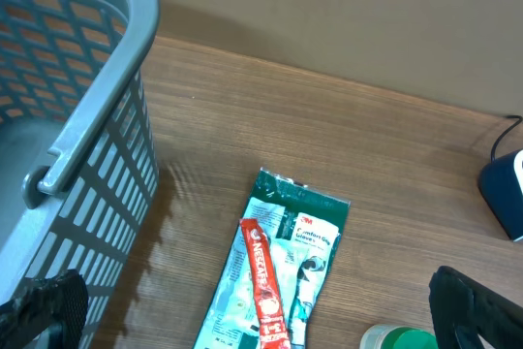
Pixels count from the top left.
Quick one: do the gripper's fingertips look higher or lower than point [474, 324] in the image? higher
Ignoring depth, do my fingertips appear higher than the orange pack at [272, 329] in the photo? yes
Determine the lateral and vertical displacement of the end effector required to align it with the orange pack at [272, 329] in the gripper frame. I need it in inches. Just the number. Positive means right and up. [0.3, -9.2]
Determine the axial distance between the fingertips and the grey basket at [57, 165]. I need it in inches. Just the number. 2.8
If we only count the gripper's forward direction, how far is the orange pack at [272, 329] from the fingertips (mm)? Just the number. 165
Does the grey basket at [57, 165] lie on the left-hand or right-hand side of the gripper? left
